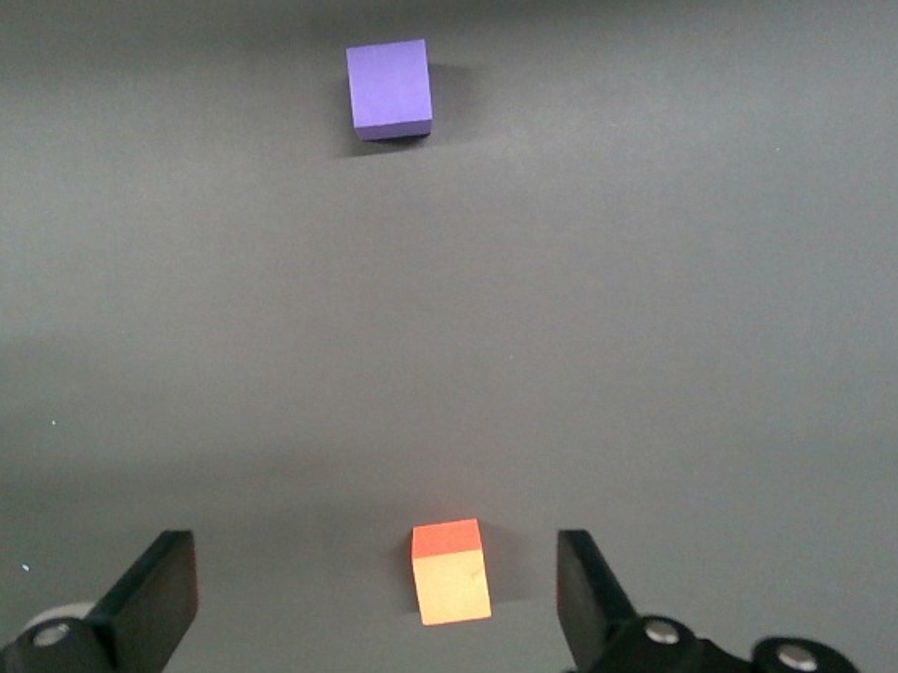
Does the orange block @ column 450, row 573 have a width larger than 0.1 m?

No

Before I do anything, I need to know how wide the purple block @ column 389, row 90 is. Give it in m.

0.064 m

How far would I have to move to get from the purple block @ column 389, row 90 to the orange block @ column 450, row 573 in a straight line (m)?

0.405 m

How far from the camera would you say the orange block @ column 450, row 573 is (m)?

0.534 m

